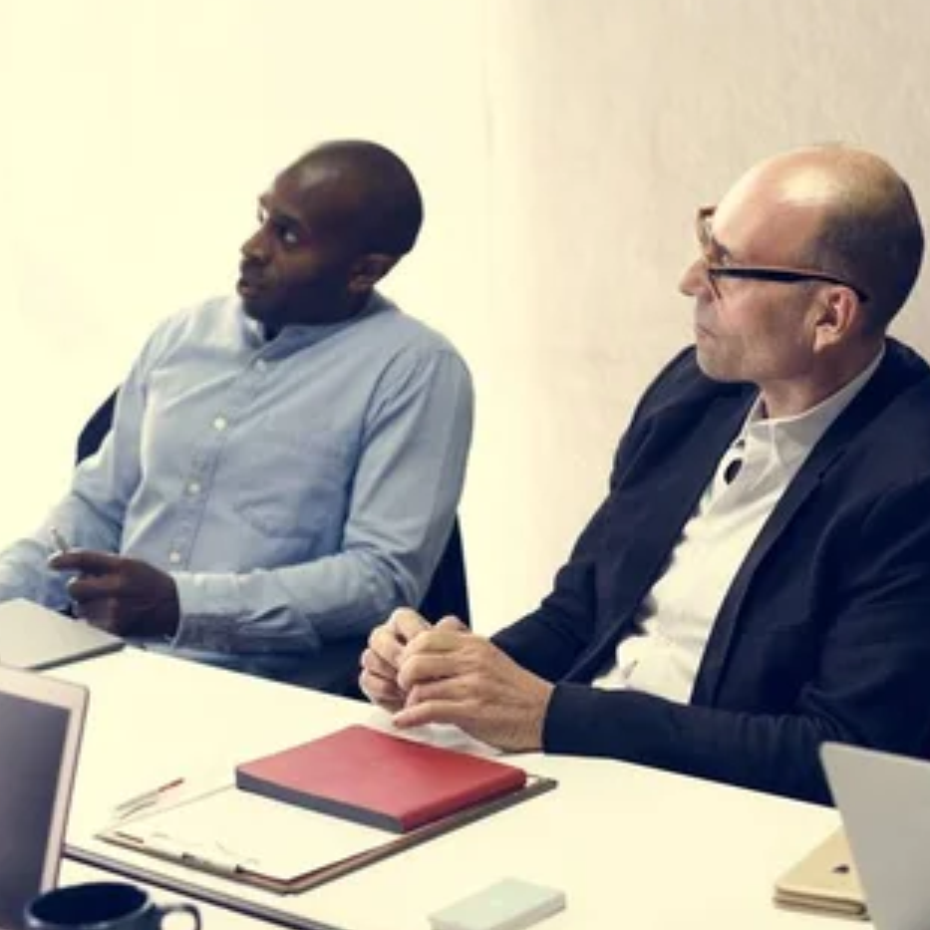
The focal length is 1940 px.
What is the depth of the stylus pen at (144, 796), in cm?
184.0
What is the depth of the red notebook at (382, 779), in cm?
184.3
